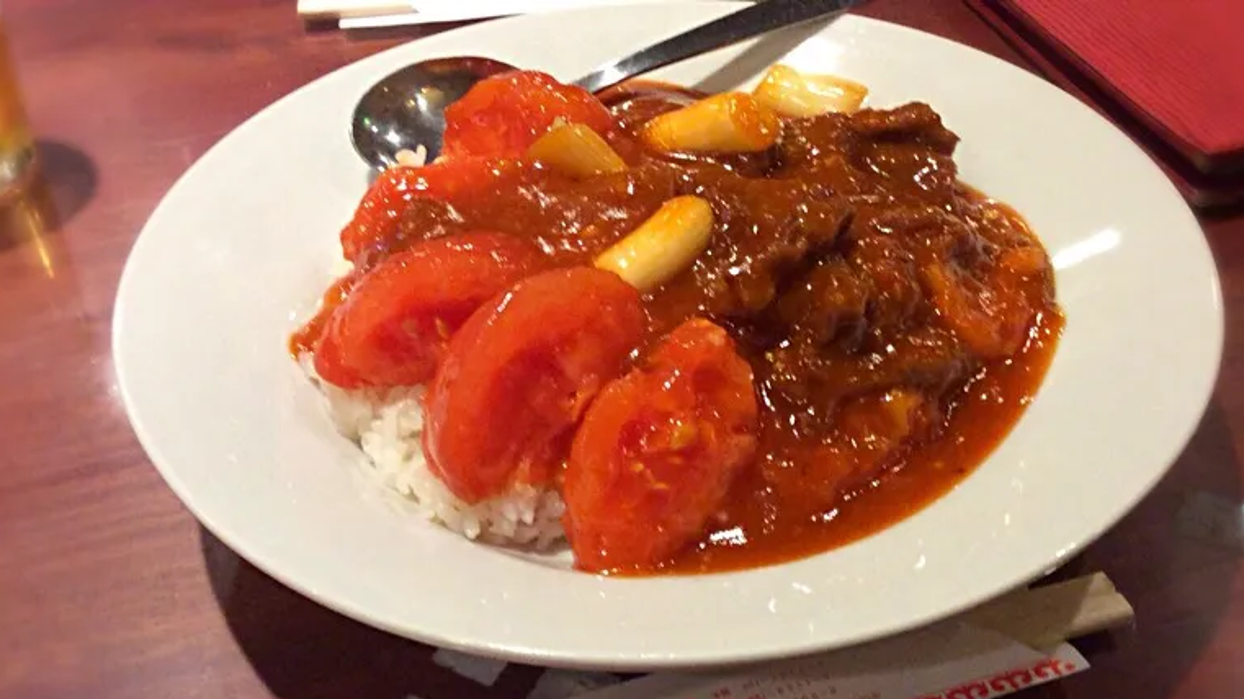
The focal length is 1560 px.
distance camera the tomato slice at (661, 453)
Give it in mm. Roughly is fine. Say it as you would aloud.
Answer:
Three hundred fifty millimetres.
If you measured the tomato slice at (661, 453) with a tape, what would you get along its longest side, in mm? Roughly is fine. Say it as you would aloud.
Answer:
Sixty-one millimetres.
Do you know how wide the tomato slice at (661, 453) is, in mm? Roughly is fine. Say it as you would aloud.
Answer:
Thirty-seven millimetres.
